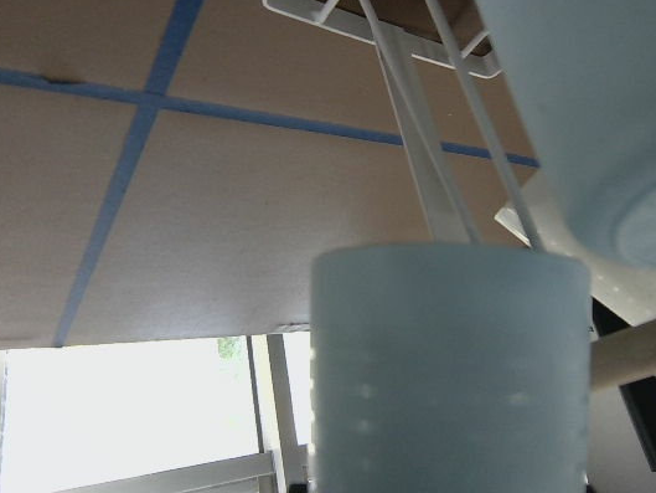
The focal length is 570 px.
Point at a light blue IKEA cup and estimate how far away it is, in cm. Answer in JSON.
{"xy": [450, 349], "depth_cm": 9.9}
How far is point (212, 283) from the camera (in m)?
0.499
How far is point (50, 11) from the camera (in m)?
0.218
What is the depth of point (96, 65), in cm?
24.7
